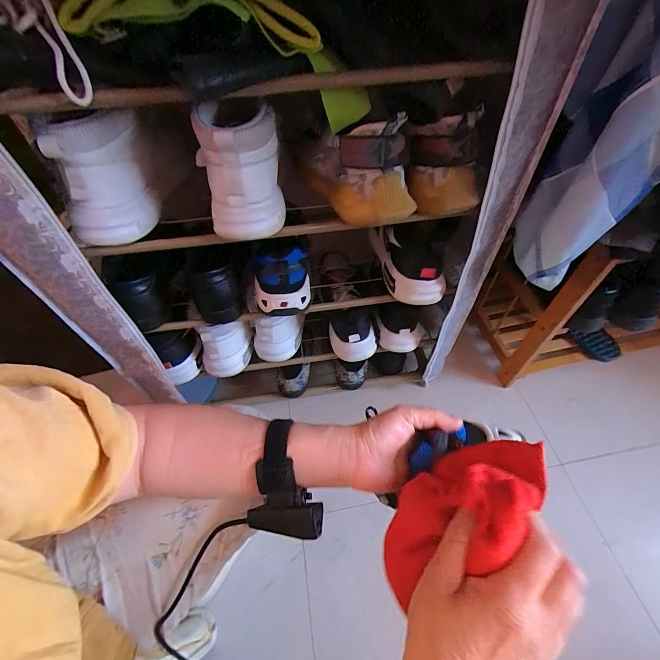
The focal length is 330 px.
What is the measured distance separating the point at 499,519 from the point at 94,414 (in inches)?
11.97

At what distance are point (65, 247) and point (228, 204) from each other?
0.203 m

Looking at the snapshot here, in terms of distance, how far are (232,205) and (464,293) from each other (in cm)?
39.6

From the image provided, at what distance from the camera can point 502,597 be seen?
20.6cm

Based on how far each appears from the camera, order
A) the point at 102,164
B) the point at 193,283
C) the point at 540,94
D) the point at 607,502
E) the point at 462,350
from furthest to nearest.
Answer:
the point at 462,350 > the point at 607,502 > the point at 193,283 > the point at 102,164 > the point at 540,94

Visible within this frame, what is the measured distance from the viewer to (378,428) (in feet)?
1.011

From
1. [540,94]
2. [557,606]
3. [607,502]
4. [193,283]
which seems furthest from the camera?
[607,502]

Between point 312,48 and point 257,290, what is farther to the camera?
point 257,290

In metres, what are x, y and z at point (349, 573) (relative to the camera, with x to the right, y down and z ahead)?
(0.037, 0.474, 0.639)

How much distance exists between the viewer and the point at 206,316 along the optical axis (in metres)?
0.539

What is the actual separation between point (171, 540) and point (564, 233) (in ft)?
1.956

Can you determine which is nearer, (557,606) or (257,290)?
(557,606)

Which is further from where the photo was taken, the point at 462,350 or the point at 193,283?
the point at 462,350

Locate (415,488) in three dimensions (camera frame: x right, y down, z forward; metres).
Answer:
(0.077, 0.142, 0.294)

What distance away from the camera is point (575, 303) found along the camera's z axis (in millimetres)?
610

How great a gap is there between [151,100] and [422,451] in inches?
16.81

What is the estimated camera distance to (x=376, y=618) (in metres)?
0.588

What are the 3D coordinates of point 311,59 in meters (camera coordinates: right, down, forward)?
(-0.017, -0.251, 0.304)

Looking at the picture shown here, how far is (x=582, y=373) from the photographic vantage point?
32.95 inches

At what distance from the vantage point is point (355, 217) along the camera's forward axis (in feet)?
1.380

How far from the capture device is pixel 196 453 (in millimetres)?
299

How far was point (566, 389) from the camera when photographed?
0.825 metres

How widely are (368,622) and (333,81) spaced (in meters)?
0.815
